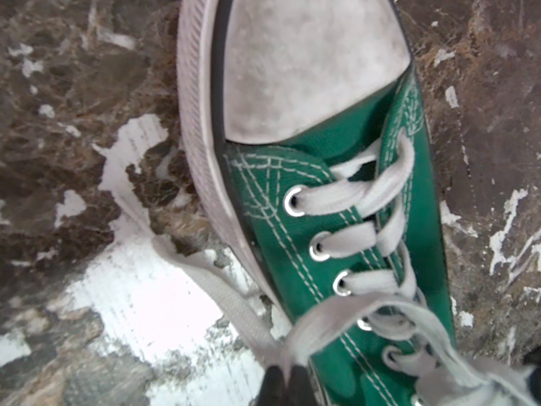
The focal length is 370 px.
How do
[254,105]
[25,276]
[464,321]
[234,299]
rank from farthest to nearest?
[464,321]
[234,299]
[25,276]
[254,105]

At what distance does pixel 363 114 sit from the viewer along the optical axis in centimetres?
11.4

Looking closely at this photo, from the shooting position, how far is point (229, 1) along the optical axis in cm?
9.2

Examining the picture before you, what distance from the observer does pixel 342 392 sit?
0.438ft

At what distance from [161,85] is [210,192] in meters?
0.040

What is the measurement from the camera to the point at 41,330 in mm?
129

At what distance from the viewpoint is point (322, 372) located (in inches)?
5.20

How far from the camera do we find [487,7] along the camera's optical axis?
17.2cm

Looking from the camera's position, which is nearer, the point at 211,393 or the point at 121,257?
the point at 121,257

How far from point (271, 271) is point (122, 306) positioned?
0.192 feet

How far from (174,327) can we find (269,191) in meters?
0.073

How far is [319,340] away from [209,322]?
0.062 meters

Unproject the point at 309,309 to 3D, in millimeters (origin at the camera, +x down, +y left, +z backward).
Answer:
(29, -12, -111)

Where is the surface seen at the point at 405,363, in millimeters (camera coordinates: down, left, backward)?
(52, -48, -132)

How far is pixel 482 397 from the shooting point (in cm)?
12.2

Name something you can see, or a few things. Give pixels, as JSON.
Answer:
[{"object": "green canvas", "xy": [414, 247]}]

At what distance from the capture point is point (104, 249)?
13.0 cm

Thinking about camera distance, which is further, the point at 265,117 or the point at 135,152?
the point at 135,152
